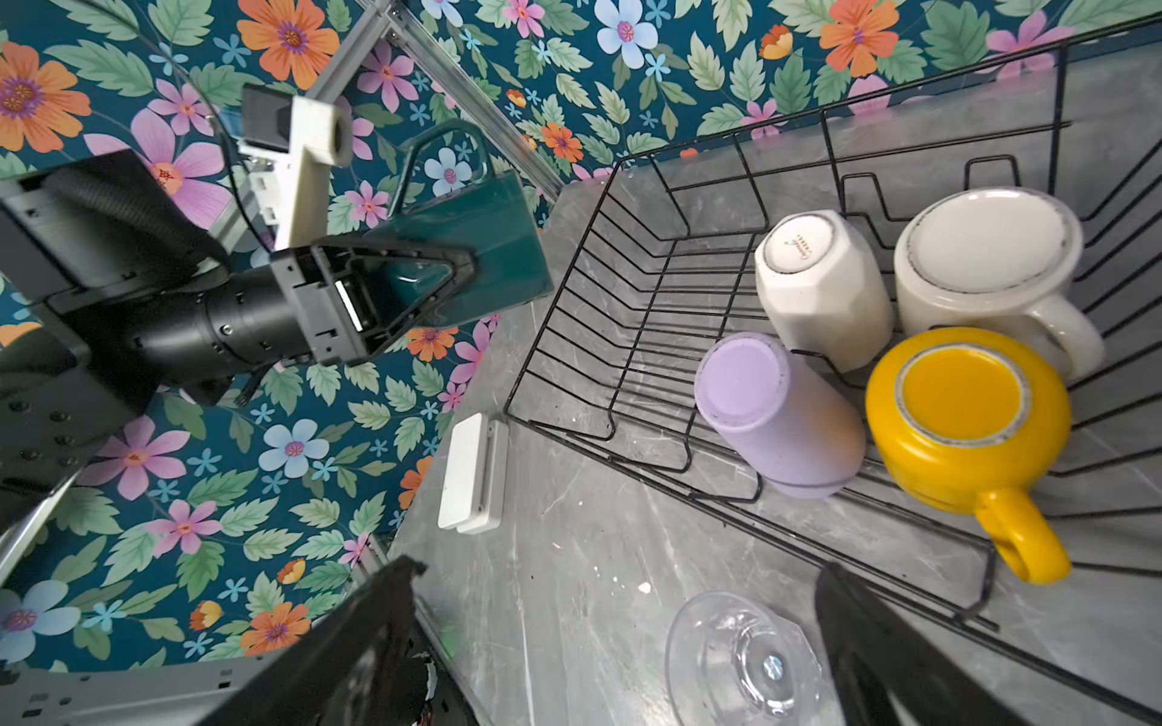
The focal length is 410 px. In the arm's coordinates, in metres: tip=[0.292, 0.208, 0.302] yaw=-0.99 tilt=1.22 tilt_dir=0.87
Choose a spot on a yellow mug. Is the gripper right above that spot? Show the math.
Yellow mug: at (963, 427)
Spot straight below the gripper: (864, 642)
Error right in the picture ≈ 0.094 m
Error up in the picture ≈ 0.071 m
Picture right, in the arm's axes = (cos(yaw), sin(yaw)) = (cos(-0.99), sin(-0.99)) = (0.549, -0.836)
Picture up, in the arm's axes = (-sin(yaw), cos(yaw)) = (0.836, 0.549)
Move = error right × picture right + error up × picture up = 0.094 × (0.549, -0.836) + 0.071 × (0.836, 0.549) = (0.111, -0.040) m
Target = tip + move = (0.292, 0.208) + (0.111, -0.040) = (0.403, 0.168) m
Distance to move = √(0.111² + (-0.040)²) = 0.118 m
Lined up (within 0.02 m)? 0.118 ≥ 0.02, so no
